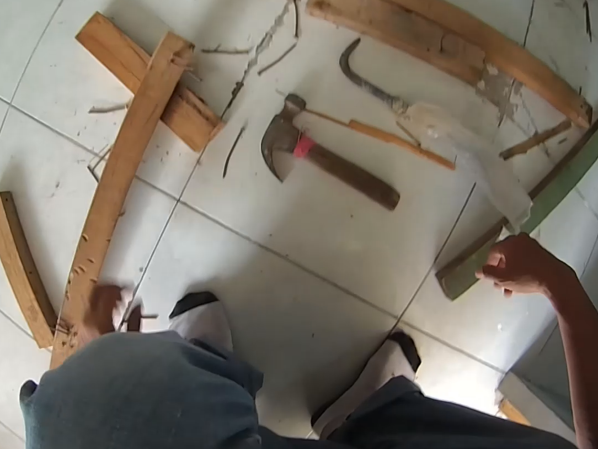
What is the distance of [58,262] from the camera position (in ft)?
1.566

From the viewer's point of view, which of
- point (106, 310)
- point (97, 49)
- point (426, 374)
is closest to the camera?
point (106, 310)

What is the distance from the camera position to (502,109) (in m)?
0.497

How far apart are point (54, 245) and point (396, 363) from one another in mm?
609

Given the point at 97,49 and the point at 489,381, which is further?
the point at 489,381

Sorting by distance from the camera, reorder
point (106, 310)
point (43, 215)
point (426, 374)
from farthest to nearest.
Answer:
point (426, 374) > point (43, 215) > point (106, 310)

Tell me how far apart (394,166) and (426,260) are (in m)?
0.159

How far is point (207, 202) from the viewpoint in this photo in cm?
48.6

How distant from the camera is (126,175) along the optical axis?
1.328 feet

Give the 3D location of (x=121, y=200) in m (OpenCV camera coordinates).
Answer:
(-0.238, -0.033, 0.414)

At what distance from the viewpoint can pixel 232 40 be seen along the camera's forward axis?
45.3 cm

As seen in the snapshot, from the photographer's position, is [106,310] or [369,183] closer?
[106,310]

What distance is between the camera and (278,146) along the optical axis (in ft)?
1.485

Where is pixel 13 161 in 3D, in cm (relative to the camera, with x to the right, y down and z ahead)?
(-50.6, -11.4, 44.2)

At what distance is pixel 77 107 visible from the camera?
444 mm

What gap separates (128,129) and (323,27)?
12.61 inches

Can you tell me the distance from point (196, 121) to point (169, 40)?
0.394 feet

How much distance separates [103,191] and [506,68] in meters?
0.687

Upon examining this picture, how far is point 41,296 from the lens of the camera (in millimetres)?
465

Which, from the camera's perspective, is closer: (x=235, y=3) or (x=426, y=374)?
(x=235, y=3)

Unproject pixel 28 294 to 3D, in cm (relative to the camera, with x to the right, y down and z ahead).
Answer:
(-46.7, 12.7, 44.8)

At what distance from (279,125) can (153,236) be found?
9.95 inches

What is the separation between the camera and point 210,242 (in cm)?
49.6
